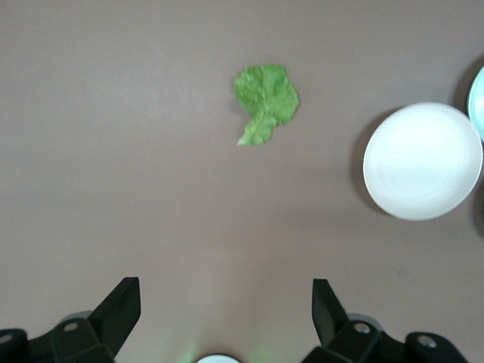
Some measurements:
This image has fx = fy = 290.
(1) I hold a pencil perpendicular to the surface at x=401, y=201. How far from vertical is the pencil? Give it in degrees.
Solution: 15
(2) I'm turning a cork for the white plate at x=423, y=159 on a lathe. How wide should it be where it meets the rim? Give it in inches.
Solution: 8.5
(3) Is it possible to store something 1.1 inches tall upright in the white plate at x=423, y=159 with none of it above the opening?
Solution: No.
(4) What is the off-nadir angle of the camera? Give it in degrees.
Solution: 11
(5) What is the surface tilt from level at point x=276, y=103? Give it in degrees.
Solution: 1
